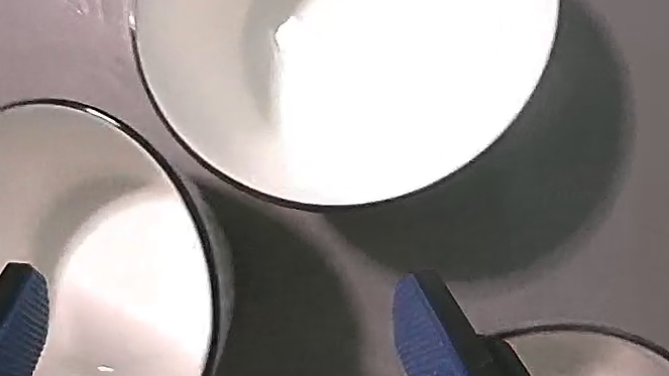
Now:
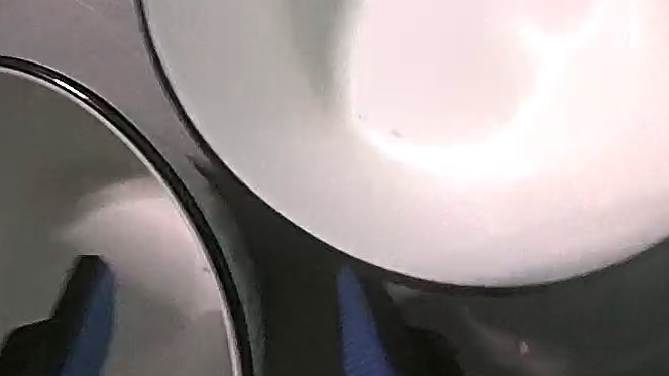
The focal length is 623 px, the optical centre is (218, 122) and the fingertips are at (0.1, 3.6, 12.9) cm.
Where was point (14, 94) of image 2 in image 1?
[65, 126]
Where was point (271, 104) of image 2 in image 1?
[232, 124]
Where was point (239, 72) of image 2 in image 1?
[213, 108]
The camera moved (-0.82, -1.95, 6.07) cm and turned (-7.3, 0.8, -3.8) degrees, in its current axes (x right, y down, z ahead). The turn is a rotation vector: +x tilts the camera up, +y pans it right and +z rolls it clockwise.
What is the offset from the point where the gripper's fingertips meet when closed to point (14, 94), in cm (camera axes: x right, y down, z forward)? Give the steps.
Same point in image 1: (65, 126)
Lens distortion: small
With the camera's turn undone = (65, 126) rotated by (7.3, -0.8, 3.8) degrees = (57, 36)
Parallax in y = 36 − 94 = -58 px
Pixels from centre = 36 − 122 = -86 px
Depth = (focal length × move down − pixels from centre × move ahead) ÷ parallax = (623 × (-1.95) − (-86) × 6.07) ÷ (-58) = (-1214.85 − (-522.02)) ÷ (-58) = -692.83 ÷ (-58) = 11.9 cm
Right of the camera ≈ -4.1 cm
Down from the camera ≈ -0.6 cm
Offset = (right, down, depth) − fingertips = (-4.1, -0.6, 11.9) − (0.1, 3.6, 12.9) = (-4.2, -4.2, -1.0) cm
Between the fingers? no
